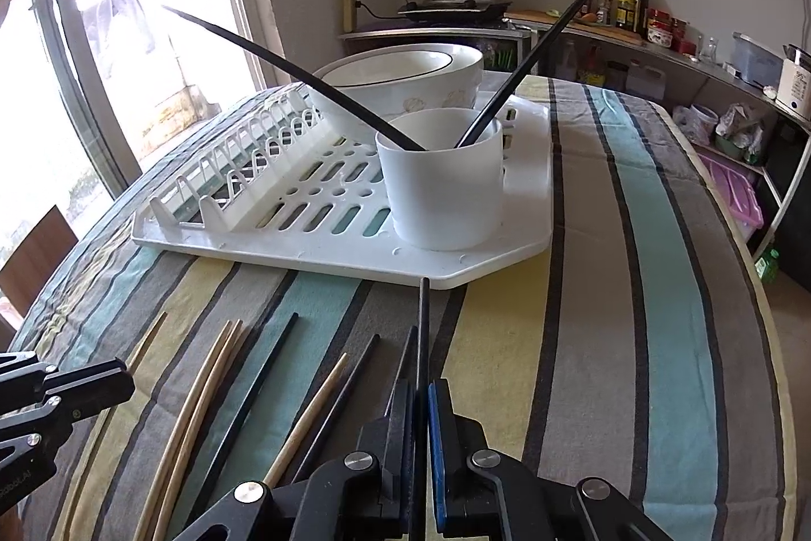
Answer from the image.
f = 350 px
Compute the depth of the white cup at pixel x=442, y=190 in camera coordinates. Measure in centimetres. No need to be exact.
~16 centimetres

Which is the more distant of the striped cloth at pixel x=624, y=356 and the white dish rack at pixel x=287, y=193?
the white dish rack

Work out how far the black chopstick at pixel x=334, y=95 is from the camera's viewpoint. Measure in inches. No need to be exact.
~6 inches

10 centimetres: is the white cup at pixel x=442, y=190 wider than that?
no

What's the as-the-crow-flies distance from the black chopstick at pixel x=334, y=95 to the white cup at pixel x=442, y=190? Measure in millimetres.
~76 millimetres

